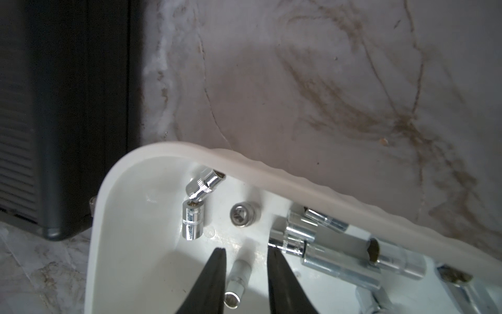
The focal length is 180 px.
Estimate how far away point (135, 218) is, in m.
0.109
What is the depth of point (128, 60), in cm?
12.9
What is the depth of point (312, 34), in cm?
11.4
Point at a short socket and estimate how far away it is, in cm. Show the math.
Position in the image: (192, 227)
Endpoints: (182, 219), (203, 220)
Span in pixels = sqrt((203 - 182)^2 + (220 - 219)^2) = 21 px
Physical span: about 1.6 cm
Distance = focal length * physical span / span in pixels = 180 * 1.6 / 21 = 13.7 cm
